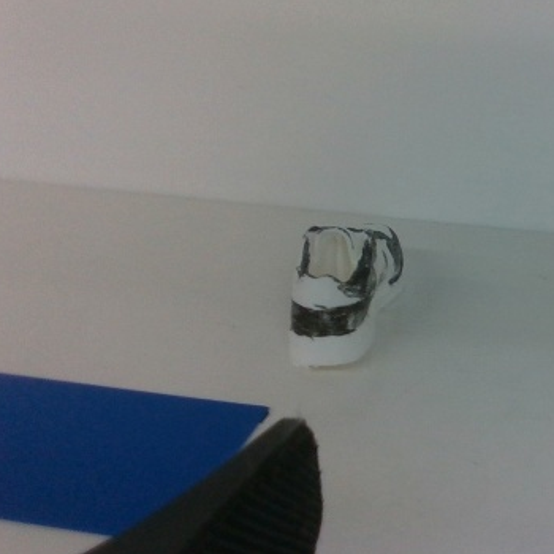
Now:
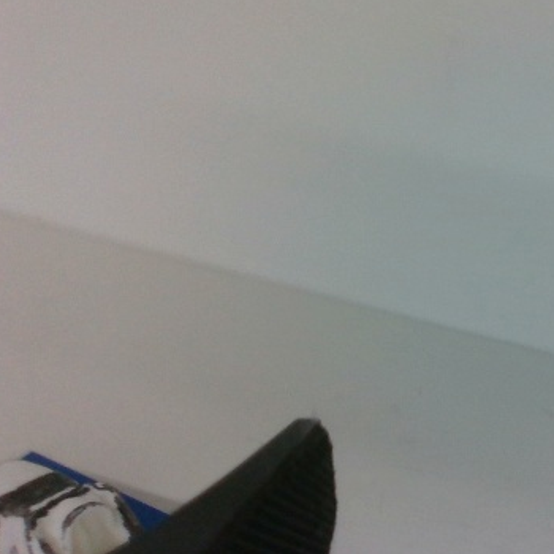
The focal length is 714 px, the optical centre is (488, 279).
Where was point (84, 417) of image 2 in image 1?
[21, 323]
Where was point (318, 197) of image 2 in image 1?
[256, 90]
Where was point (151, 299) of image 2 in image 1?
[90, 227]
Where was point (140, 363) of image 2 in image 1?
[81, 276]
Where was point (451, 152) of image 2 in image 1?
[391, 15]
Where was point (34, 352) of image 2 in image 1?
out of view
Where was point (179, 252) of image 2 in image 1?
[117, 180]
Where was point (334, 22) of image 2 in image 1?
out of view
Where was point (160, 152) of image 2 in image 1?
[81, 66]
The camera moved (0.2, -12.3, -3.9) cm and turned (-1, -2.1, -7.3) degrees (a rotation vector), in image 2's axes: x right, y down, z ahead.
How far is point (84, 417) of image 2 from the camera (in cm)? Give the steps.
In image 1: (21, 323)
Lens distortion: small
With the camera's turn undone = (21, 323) rotated by (1, 2.1, 7.3) degrees = (57, 253)
Shift in y = 253 - 417 = -164 px
Pixels from centre = 253 - 279 = -26 px
Depth = (focal length · move down - pixels from centre · move ahead) / shift = (714 · (-12.3) - (-26) · (-3.9)) / (-164) = (-8782.2 - 101.4) / (-164) = -8883.6 / (-164) = 54.2 cm
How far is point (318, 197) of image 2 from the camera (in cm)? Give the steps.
In image 1: (256, 90)
Lens distortion: small
With the camera's turn undone = (256, 90) rotated by (1, 2.1, 7.3) degrees = (310, 52)
Shift in y = 52 - 197 = -145 px
Pixels from centre = 52 - 279 = -227 px
Depth = (focal length · move down - pixels from centre · move ahead) / shift = (714 · (-12.3) - (-227) · (-3.9)) / (-145) = (-8782.2 - 885.3) / (-145) = -9667.5 / (-145) = 66.7 cm
